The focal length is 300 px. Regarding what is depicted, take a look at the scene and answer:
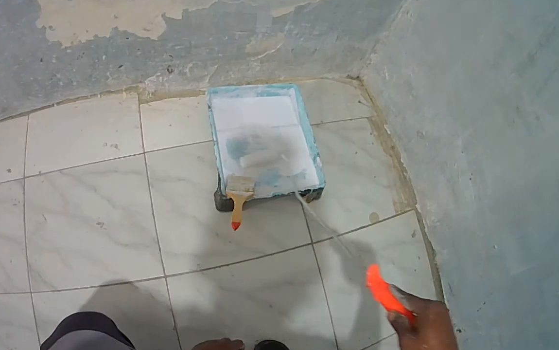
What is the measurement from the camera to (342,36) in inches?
36.26

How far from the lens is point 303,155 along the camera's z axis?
84.7 centimetres

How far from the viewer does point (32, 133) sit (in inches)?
27.92

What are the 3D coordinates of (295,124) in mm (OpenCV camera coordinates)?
(50, -149, 897)

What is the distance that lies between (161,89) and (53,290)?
0.68 meters

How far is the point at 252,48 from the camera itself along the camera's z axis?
871mm

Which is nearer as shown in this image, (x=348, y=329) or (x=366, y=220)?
(x=348, y=329)

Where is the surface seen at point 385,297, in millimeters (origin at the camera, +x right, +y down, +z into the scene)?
(170, 184, 415)

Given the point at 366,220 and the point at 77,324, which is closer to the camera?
the point at 77,324

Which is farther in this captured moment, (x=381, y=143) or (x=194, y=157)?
(x=381, y=143)

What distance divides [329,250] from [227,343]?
15.96 inches

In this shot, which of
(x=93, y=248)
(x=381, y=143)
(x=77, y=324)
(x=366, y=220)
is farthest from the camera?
(x=381, y=143)

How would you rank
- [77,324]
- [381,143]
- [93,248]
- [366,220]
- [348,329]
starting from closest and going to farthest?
[77,324] → [93,248] → [348,329] → [366,220] → [381,143]

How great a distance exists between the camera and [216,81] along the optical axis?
909 mm

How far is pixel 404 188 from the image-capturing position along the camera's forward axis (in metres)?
0.97

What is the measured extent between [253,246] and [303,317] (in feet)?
0.80

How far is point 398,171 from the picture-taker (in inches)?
38.71

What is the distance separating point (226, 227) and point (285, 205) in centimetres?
17.3

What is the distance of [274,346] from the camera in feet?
2.19

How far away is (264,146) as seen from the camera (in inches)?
33.02

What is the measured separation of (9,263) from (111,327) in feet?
1.50

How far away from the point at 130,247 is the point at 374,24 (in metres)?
1.01

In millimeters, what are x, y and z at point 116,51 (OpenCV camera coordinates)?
(-433, -342, 684)
